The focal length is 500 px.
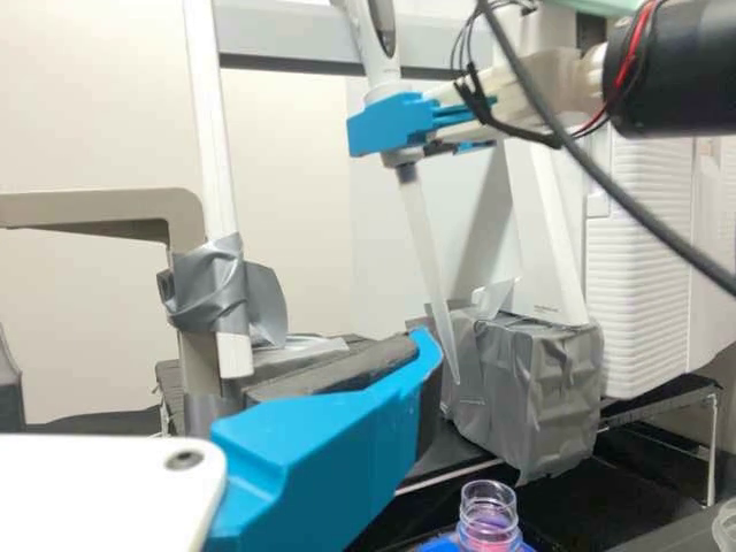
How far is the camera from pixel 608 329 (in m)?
0.45

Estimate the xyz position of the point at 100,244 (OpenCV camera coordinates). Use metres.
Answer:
(-0.526, -0.063, 0.996)

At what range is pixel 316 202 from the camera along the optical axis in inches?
44.31

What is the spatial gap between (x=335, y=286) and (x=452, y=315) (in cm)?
66.9

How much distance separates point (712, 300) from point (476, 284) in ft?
0.84

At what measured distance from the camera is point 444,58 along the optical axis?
0.43 metres

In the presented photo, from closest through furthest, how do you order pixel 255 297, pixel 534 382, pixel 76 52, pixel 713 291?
pixel 255 297 → pixel 534 382 → pixel 713 291 → pixel 76 52

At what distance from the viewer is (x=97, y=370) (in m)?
1.02

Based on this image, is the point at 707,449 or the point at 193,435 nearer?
the point at 193,435

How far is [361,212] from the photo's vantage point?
713 mm

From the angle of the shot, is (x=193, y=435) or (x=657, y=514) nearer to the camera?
(x=193, y=435)

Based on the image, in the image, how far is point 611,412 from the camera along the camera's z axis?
53.0 centimetres

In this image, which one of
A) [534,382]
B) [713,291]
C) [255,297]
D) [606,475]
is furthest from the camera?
[606,475]

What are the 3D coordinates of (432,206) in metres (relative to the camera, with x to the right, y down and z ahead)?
(0.077, -0.083, 0.595)

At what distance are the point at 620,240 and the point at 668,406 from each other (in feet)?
0.80

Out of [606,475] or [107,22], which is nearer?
[606,475]

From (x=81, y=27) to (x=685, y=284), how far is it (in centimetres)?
104.1

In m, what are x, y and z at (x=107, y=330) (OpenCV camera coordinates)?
(-0.521, 0.109, 1.013)

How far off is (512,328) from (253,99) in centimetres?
84.6

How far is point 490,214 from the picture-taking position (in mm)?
526

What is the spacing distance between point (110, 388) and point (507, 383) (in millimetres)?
890

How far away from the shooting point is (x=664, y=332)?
0.48 m

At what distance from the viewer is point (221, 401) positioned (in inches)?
13.38
